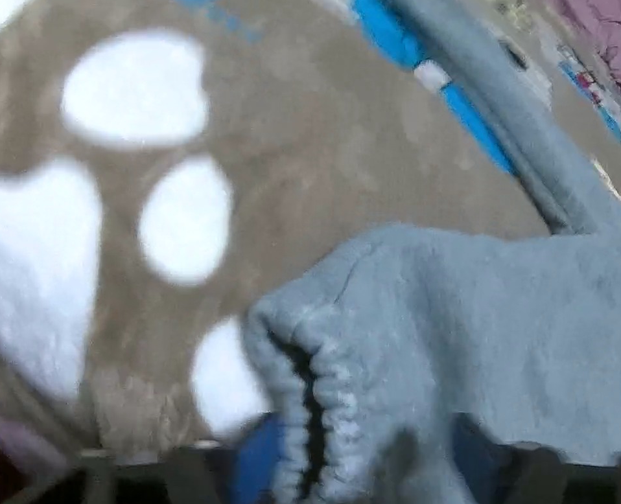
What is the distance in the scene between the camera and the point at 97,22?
19.7 cm

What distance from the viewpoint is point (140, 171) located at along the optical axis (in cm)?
17.4

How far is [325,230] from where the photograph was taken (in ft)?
0.675

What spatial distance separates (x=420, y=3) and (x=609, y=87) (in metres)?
0.948

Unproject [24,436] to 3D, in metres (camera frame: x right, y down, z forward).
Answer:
(-0.082, 0.048, 0.111)

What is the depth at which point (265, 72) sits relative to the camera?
23.9cm

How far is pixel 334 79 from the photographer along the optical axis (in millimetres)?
269

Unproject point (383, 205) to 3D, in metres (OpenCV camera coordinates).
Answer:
(0.035, -0.023, 0.233)

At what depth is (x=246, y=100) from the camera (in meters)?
0.221

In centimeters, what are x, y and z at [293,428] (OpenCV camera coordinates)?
(-0.6, 5.5, 14.4)

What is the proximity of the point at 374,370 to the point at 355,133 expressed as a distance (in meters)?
0.136

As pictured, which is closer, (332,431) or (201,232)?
(332,431)

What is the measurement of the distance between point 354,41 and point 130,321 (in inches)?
9.78

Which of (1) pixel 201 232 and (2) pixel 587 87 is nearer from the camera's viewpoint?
(1) pixel 201 232

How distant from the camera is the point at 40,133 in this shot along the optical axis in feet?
0.517

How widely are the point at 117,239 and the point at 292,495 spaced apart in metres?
0.101

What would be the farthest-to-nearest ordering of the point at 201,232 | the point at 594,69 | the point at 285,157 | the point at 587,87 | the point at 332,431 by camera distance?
1. the point at 594,69
2. the point at 587,87
3. the point at 285,157
4. the point at 201,232
5. the point at 332,431

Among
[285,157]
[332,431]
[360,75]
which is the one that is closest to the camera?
[332,431]

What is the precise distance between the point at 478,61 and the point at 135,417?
35.1cm

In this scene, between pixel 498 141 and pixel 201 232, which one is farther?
pixel 498 141

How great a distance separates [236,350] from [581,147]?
525mm

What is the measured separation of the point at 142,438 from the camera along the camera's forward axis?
0.128m

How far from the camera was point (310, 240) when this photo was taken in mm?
198
